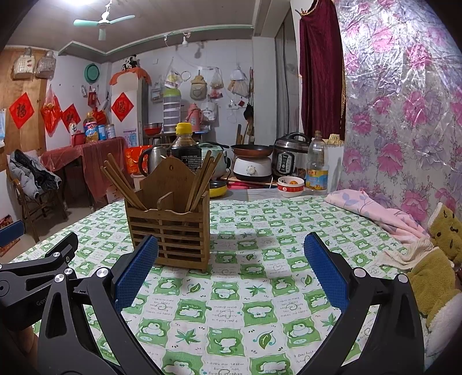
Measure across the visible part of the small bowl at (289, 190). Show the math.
Actual size ≈ 11.6 cm
Opposite edges: (277, 187), (304, 187)
Size in pixels = 304 - 277 = 27 px
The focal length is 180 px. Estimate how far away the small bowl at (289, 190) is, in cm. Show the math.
Depth = focal length × actual size / size in pixels = 180 × 11.6 / 27 = 77.3 cm
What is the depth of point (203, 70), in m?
2.198
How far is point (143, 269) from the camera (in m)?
0.084
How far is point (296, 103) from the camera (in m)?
2.126
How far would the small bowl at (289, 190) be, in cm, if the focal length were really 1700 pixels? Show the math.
Depth = focal length × actual size / size in pixels = 1700 × 11.6 / 27 = 730.4 cm
